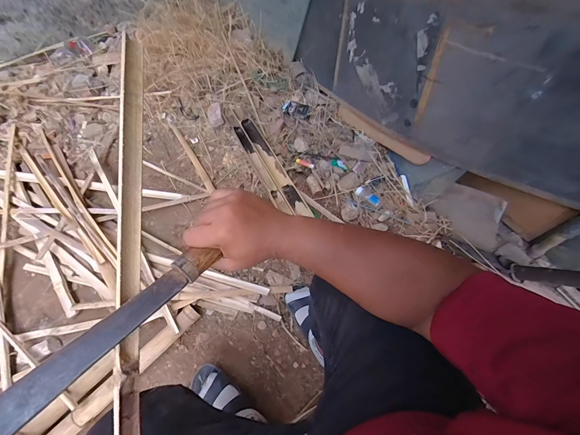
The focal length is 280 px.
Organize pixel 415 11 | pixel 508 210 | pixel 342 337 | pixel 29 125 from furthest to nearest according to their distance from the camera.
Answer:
pixel 29 125
pixel 508 210
pixel 415 11
pixel 342 337

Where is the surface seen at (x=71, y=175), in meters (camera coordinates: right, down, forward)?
(-0.834, -0.159, 1.063)

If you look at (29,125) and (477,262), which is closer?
(477,262)

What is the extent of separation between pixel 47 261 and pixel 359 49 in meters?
1.257

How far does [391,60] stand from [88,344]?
97.3 cm

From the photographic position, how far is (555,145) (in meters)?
0.726

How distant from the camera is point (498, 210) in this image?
83.6cm

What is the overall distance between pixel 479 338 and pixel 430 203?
809 mm

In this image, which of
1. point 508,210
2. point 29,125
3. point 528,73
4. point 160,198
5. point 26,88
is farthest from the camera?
point 26,88

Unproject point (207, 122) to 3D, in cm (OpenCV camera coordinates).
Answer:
(-36.0, -41.7, 122.0)

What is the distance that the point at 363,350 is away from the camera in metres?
0.411

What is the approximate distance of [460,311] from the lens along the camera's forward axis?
291 millimetres

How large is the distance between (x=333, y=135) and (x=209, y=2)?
111.9 centimetres

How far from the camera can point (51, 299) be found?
33.98 inches

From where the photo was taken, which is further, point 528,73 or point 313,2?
point 313,2

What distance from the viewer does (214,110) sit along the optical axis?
118.0cm

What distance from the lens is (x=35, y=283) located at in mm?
890

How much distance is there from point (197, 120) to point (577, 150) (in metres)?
1.282

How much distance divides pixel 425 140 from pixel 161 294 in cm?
88.3

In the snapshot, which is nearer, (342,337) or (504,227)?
(342,337)

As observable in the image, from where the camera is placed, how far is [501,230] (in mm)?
946

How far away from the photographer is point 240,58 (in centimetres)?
131.6

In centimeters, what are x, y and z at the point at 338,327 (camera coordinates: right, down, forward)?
(7.5, 16.9, 42.7)
